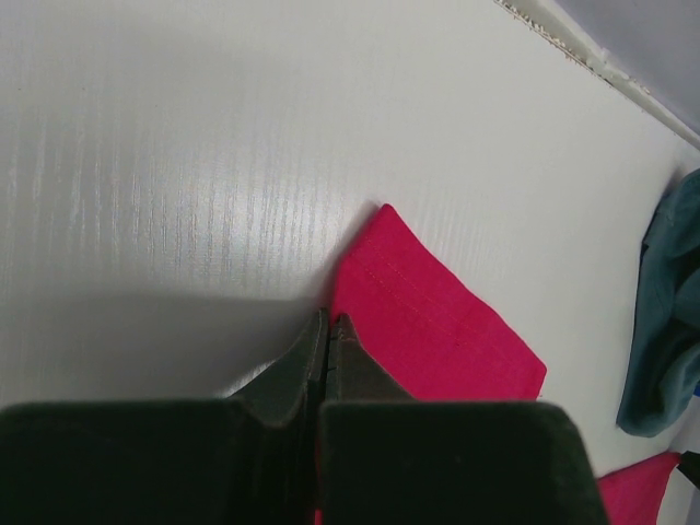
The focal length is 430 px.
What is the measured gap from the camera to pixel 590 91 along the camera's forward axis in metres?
0.236

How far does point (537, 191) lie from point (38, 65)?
0.211m

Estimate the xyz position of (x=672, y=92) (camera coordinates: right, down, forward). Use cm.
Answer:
(21.8, -11.9, 28.9)

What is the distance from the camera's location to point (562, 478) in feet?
0.099

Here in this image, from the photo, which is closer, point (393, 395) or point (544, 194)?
point (393, 395)

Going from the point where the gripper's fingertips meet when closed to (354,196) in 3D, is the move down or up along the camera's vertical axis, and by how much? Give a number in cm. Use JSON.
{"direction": "up", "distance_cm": 4.4}

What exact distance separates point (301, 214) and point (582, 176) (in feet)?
0.623

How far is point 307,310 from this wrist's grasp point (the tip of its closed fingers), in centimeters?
1.0

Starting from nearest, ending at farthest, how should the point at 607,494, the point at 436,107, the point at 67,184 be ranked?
the point at 67,184 → the point at 436,107 → the point at 607,494

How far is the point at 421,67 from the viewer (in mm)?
159

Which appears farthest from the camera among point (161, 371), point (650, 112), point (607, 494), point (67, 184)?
point (607, 494)

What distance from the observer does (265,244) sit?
134mm

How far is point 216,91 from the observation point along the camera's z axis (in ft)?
0.382

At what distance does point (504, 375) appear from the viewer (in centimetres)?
22.4

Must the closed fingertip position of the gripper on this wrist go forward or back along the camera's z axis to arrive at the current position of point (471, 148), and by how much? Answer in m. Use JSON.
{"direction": "forward", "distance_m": 0.036}

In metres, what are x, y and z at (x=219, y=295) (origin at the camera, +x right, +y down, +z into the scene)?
(-0.040, 0.008, 0.128)

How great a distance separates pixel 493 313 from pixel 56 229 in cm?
17.9

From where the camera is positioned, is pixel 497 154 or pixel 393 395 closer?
pixel 393 395

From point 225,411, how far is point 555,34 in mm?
239

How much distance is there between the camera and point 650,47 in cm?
24.0

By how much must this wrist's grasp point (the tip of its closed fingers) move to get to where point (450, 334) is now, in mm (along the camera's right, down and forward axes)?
(50, 11, 41)

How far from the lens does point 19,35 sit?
0.296 ft

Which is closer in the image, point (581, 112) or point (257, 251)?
point (257, 251)

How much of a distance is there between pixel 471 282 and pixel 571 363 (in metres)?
0.138

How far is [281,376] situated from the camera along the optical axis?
0.090 meters

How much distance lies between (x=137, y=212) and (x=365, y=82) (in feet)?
0.280

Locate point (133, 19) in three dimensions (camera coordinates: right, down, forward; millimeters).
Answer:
(-53, -60, 102)
